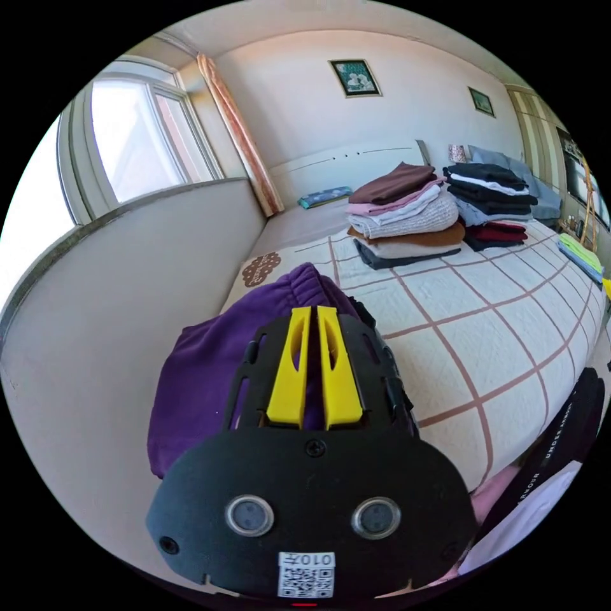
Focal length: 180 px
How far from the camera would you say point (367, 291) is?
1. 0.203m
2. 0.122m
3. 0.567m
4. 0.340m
3

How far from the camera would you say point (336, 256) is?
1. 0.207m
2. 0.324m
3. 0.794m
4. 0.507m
3

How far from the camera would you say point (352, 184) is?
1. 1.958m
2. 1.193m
1

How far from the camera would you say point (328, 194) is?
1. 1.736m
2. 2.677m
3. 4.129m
1

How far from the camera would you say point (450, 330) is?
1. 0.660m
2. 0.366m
2

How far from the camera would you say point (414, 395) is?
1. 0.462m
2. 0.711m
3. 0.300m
3

